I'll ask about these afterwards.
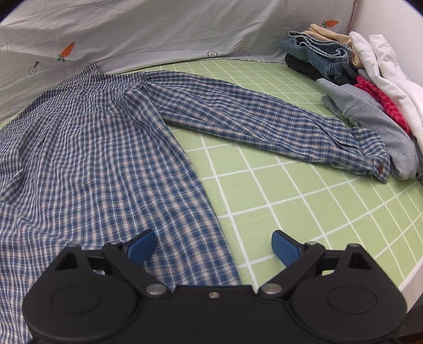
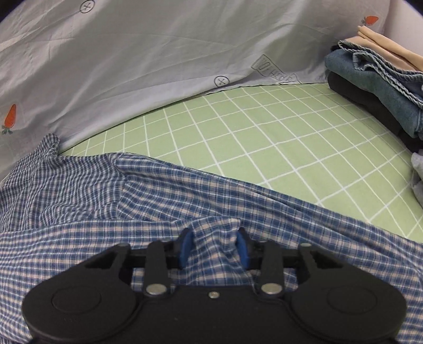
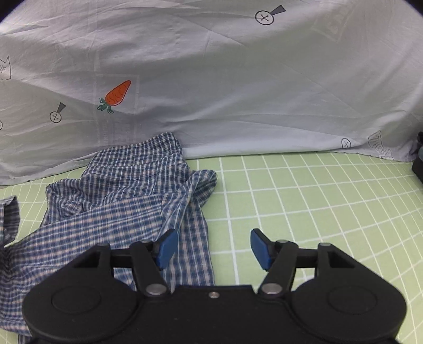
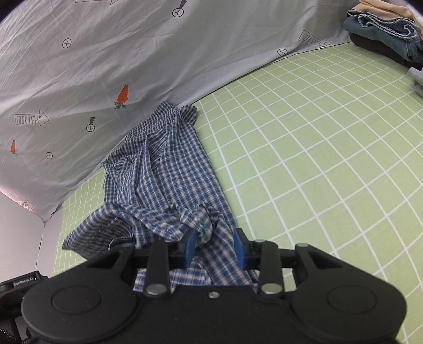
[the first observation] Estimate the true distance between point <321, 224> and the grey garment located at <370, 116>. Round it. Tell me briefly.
That's roughly 21 cm.
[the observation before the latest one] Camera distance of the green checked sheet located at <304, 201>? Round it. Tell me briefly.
The green checked sheet located at <304, 201> sits about 27 cm away.
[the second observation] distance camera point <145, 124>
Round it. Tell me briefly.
It's about 30 cm away.
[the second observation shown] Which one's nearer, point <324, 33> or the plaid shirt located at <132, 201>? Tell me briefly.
I'd say the plaid shirt located at <132, 201>.
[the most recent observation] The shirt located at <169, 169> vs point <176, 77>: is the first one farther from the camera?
Nope
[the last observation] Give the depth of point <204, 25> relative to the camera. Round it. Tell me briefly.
Maybe 37 cm.
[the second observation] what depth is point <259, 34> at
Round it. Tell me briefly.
Close to 28 cm.
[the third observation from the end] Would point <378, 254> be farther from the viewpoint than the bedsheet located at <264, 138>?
Nope
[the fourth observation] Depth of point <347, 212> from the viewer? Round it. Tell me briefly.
Maybe 18 cm.
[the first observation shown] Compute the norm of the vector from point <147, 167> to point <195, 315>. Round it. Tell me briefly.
The distance is about 18 cm.
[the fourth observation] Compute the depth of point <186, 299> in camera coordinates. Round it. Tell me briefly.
Roughly 5 cm.
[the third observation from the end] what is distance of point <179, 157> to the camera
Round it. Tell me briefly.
About 24 cm.
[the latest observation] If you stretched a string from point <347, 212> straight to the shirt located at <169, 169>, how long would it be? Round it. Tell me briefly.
Roughly 27 cm.
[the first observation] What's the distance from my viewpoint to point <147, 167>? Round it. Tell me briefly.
That's 20 cm.
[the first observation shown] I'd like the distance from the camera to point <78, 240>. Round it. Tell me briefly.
Looks like 14 cm.
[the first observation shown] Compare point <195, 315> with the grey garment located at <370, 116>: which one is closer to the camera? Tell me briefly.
Point <195, 315> is closest.
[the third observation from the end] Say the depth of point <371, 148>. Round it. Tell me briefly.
22 cm from the camera.
